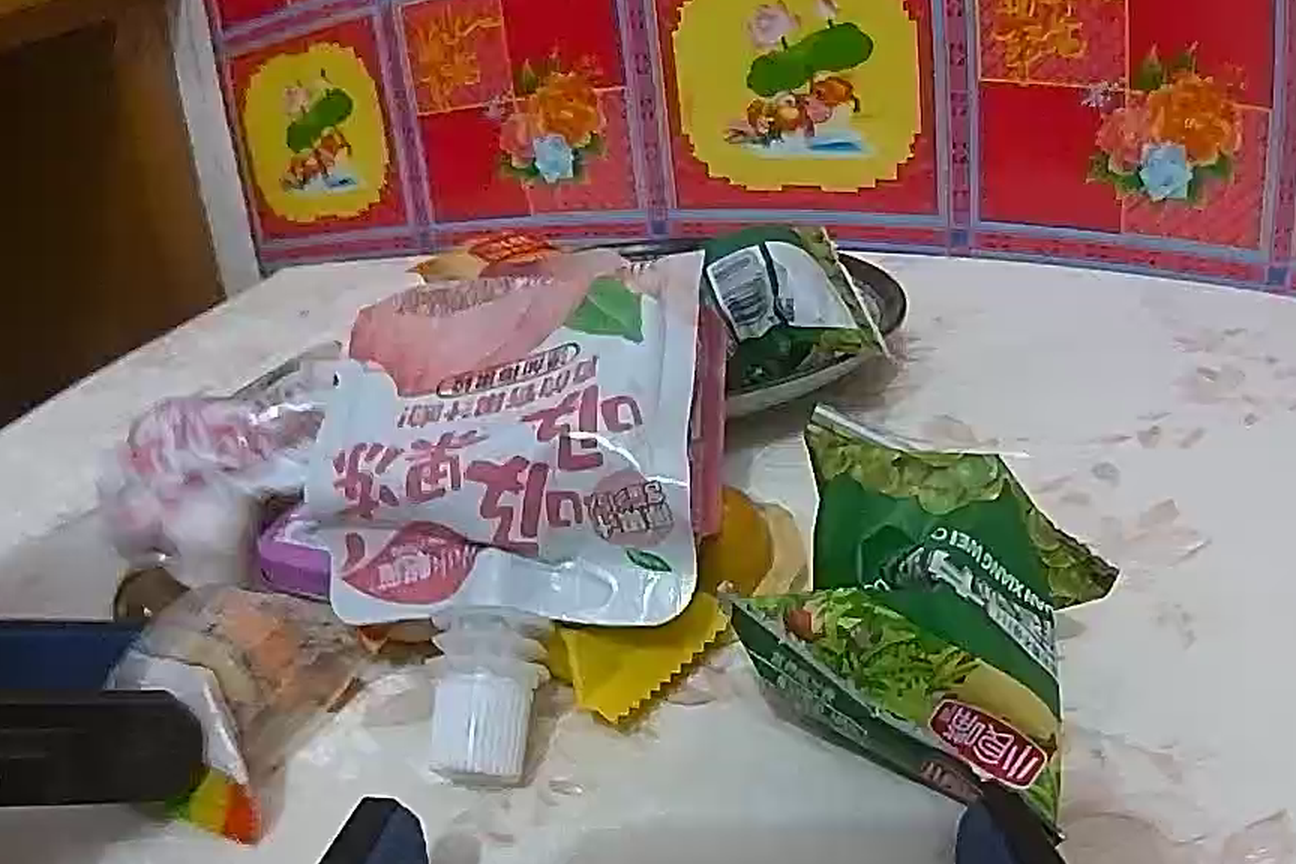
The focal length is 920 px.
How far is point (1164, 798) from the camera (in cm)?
12.7
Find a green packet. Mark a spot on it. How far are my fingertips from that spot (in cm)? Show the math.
Where the fingertips would meet: pixel (703, 820), depth ≈ 12.9 cm
Green packet: pixel (921, 653), depth ≈ 12.3 cm
Ahead = object depth - fingertip depth = 12.3 - 12.9 = -0.6 cm
Right of the fingertips ≈ 3.0 cm
Down from the fingertips ≈ -2.5 cm
Distance = √(ahead² + right² + down²) = √((-0.6)² + 3.0² + (-2.5)²) = 4.0 cm
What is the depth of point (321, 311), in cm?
40.1
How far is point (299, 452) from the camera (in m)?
0.204
